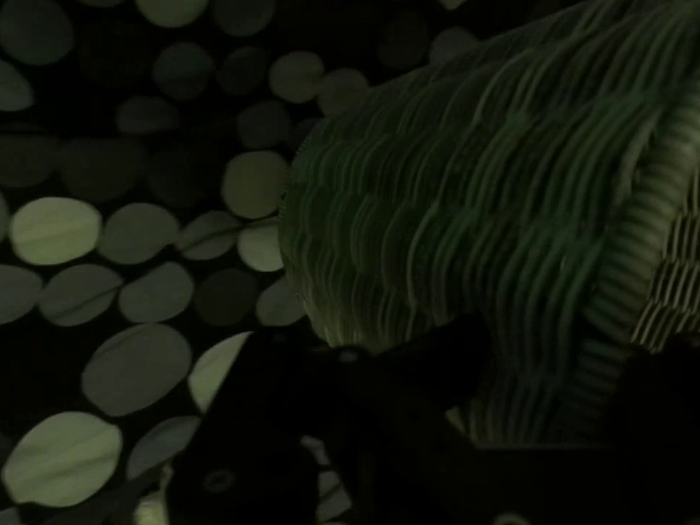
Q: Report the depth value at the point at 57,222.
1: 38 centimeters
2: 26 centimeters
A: 1
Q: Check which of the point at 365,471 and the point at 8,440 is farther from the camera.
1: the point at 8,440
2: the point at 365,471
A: 1
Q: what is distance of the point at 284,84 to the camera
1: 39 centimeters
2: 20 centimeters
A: 1
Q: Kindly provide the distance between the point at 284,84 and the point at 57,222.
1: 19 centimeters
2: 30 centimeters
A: 1
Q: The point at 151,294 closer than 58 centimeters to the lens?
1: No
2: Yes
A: 2
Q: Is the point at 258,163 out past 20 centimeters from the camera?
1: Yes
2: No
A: 1
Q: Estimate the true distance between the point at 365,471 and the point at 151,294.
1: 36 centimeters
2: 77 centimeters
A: 1
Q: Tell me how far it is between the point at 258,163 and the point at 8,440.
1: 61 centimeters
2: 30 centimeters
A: 2
